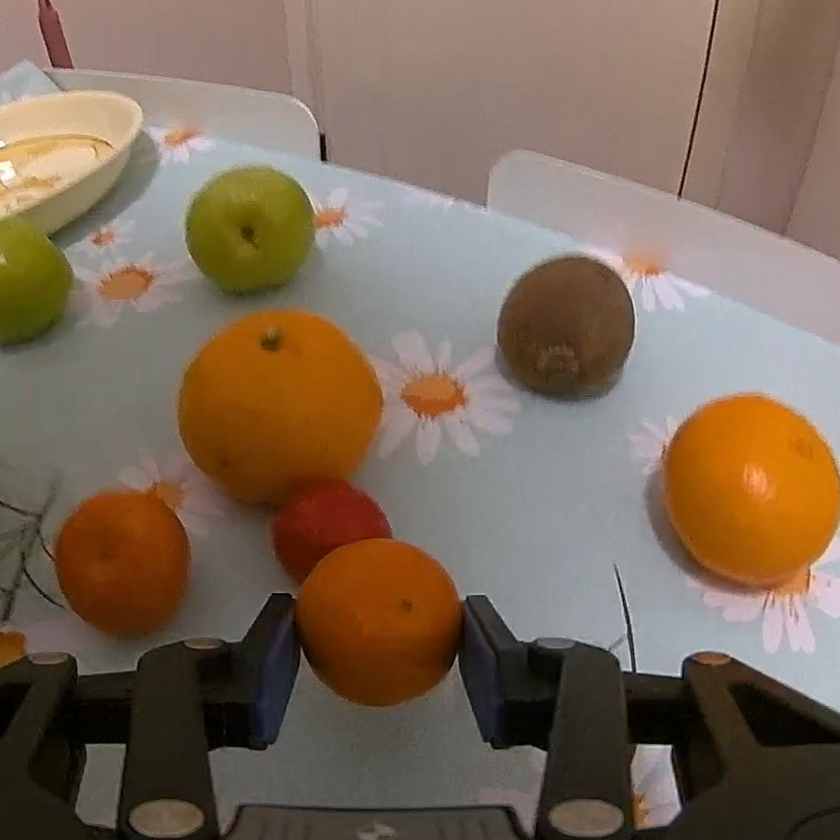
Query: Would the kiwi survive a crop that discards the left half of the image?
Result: yes
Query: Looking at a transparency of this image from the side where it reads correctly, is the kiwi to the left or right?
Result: right
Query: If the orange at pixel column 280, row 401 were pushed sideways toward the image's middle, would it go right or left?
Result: right
